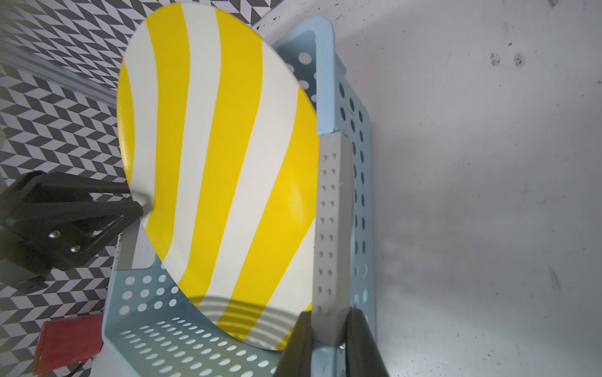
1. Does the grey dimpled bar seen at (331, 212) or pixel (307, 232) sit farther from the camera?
pixel (307, 232)
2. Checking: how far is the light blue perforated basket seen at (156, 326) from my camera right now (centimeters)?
23.8 cm
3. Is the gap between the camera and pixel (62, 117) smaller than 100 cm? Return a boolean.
true
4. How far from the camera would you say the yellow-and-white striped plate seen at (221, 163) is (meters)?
0.145 m
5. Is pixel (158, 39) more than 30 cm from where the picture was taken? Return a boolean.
false
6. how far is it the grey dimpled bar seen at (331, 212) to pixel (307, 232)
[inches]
1.6 in
